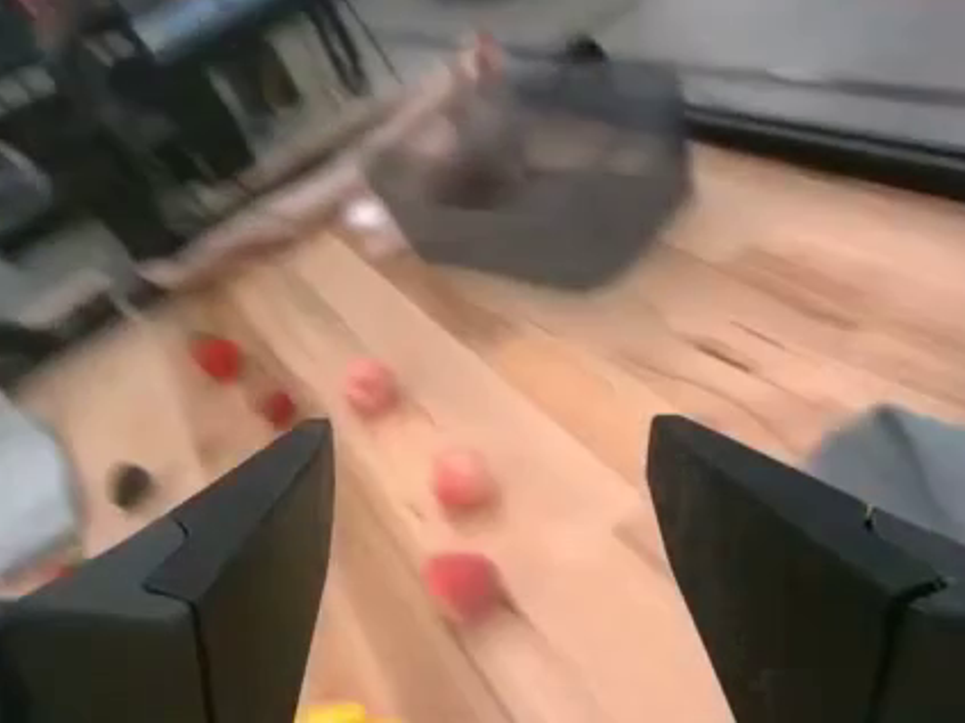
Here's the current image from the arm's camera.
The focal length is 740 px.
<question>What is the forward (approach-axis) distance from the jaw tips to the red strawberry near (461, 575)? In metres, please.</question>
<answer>0.145</answer>
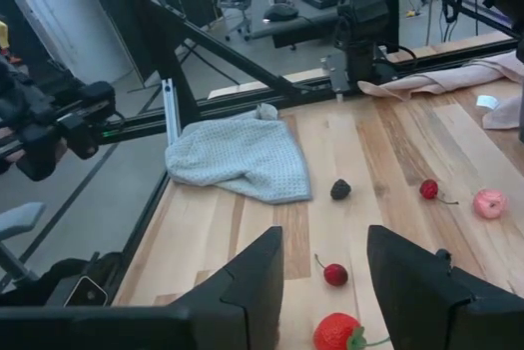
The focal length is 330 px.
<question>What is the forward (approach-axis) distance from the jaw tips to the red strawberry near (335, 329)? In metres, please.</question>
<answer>0.104</answer>
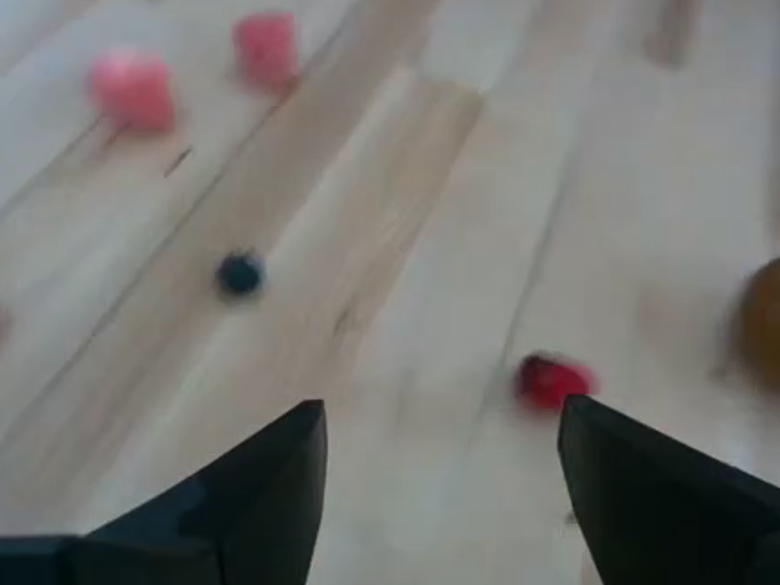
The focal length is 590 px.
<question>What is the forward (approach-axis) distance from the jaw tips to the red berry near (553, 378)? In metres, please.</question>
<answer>0.069</answer>
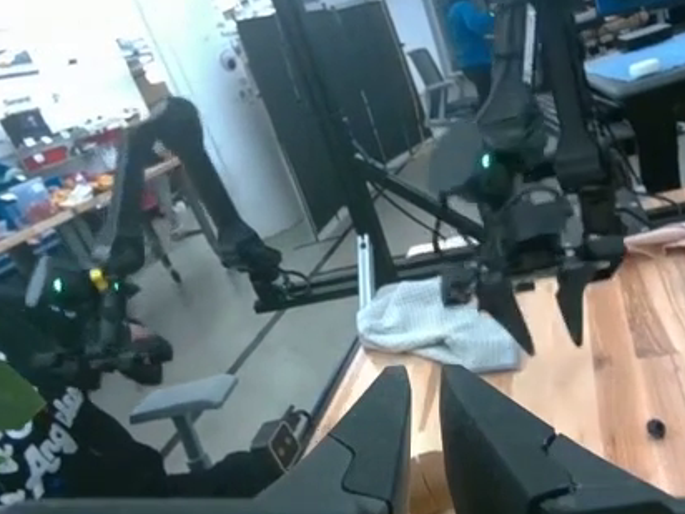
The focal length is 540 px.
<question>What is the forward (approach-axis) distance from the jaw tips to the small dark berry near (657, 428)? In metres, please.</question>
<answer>0.306</answer>
